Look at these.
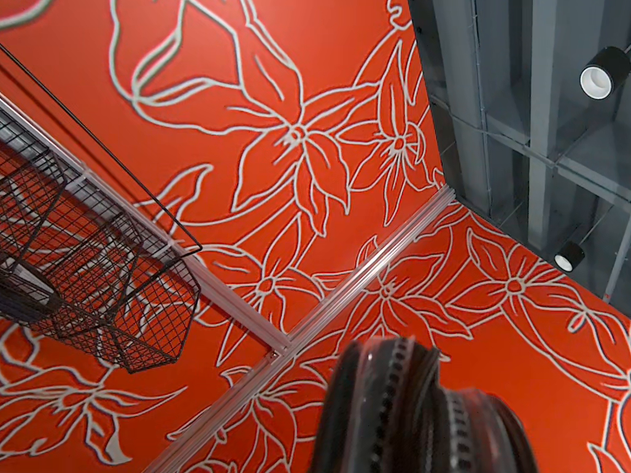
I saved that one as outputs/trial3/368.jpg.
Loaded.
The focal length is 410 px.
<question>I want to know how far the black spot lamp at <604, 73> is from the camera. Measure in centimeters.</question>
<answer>approximately 157.3 cm</answer>
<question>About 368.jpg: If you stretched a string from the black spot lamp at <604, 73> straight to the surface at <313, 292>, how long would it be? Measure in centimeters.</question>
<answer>approximately 159.7 cm</answer>
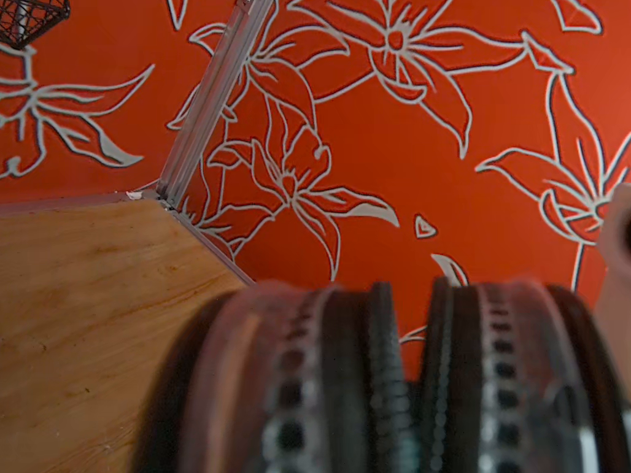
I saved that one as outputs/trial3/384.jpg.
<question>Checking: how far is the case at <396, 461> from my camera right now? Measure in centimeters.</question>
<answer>approximately 6.0 cm</answer>
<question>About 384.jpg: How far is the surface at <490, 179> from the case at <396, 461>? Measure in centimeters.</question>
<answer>approximately 61.6 cm</answer>
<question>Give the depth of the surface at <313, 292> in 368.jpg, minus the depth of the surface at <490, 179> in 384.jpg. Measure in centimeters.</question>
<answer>36.7 cm</answer>
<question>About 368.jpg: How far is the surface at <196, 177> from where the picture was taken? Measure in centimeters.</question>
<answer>approximately 68.3 cm</answer>
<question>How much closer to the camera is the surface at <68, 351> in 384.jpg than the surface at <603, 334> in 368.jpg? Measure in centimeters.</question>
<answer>17.7 cm</answer>
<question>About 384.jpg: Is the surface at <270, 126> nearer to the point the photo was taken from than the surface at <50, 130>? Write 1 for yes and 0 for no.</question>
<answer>0</answer>
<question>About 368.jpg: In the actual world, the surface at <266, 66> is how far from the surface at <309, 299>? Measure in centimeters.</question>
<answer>approximately 49.6 cm</answer>
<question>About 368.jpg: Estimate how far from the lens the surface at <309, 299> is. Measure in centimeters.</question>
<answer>approximately 97.5 cm</answer>
